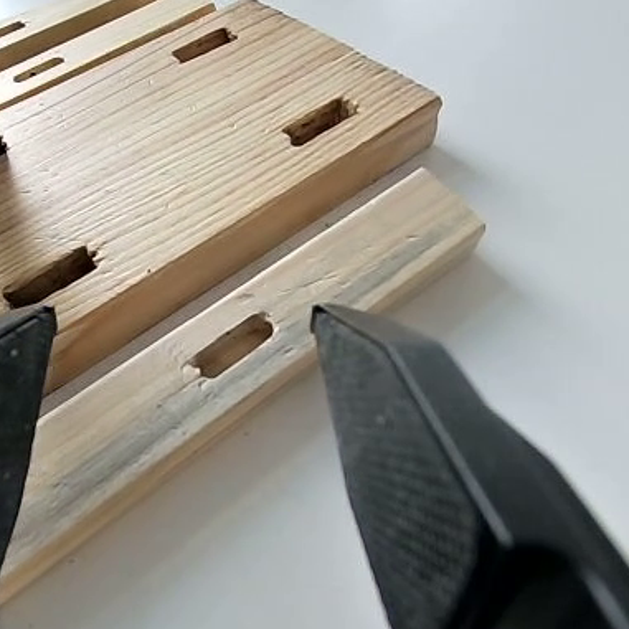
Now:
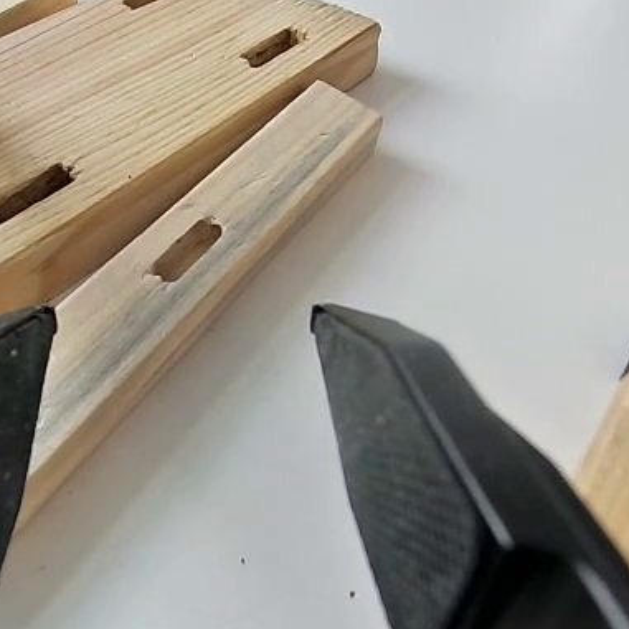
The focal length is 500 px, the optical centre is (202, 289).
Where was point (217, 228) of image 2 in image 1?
[269, 327]
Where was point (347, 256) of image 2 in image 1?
hidden
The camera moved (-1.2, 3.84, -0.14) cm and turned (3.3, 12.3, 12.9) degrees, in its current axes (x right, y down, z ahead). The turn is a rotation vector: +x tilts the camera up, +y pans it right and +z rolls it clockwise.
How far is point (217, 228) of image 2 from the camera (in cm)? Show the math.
In image 1: (269, 327)
Lens distortion: small
With the camera's turn undone = (269, 327) rotated by (-3.3, -12.3, -12.9) degrees = (172, 352)
Shift in y = 352 - 228 = 124 px
Pixels from centre = 352 - 289 = 63 px
Depth = (focal length · move down - pixels from centre · move ahead) / shift = (500 · 3.84 - 63 · (-0.14)) / 124 = (1920 - (-8.82)) / 124 = 1928.82 / 124 = 15.6 cm
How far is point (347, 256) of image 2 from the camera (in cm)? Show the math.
In image 1: hidden, so can't triangulate
Depth ≈ 17.0 cm
